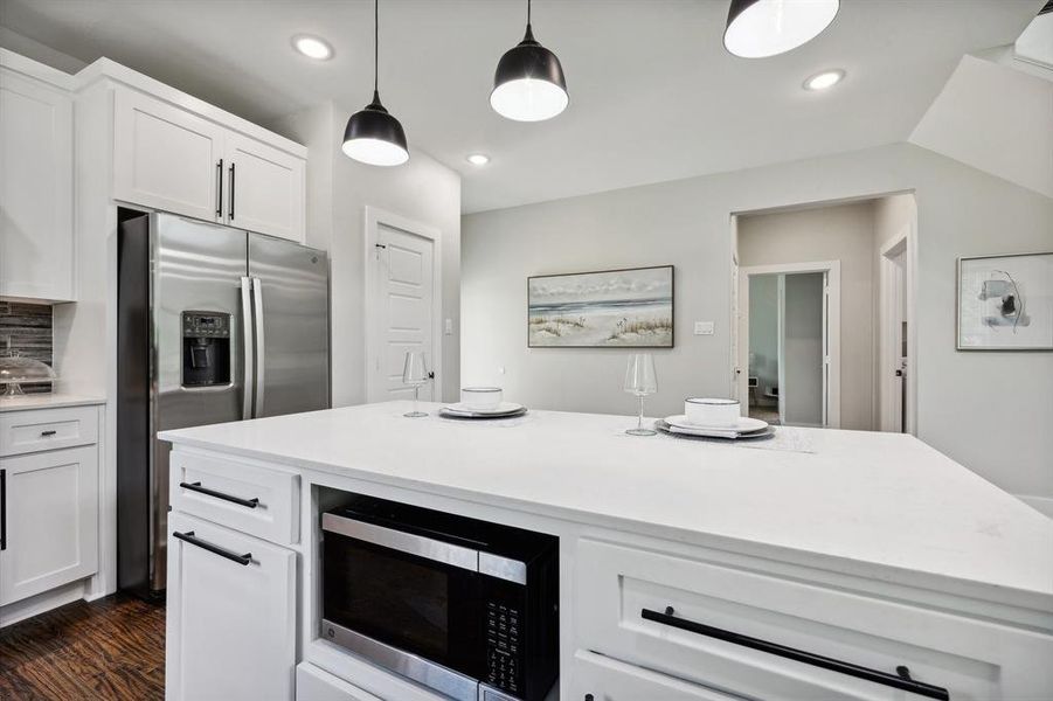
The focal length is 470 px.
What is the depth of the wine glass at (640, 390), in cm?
130.5
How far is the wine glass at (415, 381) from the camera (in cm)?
164.7
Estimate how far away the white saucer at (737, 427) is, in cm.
126.6
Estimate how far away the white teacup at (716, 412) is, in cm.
125.3
